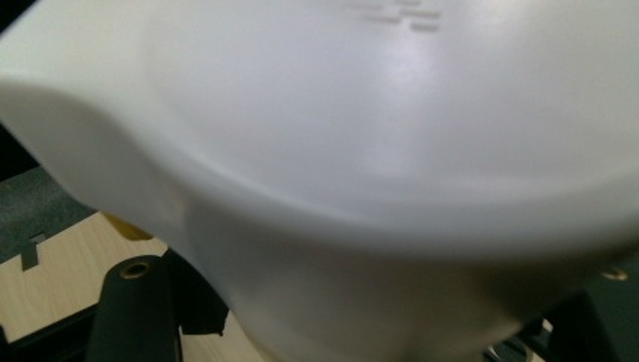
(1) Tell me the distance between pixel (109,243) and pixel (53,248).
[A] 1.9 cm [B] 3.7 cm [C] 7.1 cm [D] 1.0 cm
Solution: C
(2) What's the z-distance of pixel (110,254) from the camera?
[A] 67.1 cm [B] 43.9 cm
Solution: B
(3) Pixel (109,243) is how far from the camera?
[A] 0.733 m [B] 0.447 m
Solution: B
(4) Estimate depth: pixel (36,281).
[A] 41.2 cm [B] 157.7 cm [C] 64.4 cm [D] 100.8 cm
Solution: A
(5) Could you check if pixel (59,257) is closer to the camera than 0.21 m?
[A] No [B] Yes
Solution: A
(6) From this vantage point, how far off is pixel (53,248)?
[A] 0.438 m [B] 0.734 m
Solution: A
